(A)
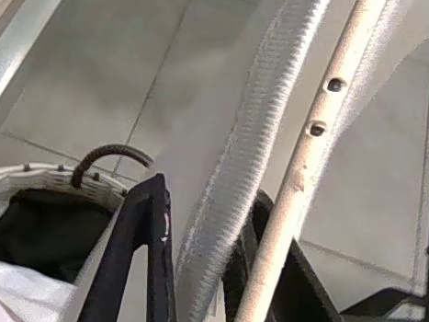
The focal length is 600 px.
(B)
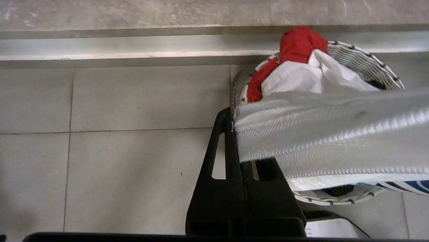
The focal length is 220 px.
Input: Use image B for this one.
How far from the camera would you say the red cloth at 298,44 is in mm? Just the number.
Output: 469
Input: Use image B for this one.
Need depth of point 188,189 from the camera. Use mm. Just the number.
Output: 733
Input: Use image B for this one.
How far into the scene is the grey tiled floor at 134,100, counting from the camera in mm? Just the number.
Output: 798
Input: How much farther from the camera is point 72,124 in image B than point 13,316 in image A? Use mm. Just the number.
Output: 198
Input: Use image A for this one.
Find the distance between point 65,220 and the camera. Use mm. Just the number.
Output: 676
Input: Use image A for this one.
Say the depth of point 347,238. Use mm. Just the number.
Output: 1105
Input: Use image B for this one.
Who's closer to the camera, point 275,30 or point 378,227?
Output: point 275,30
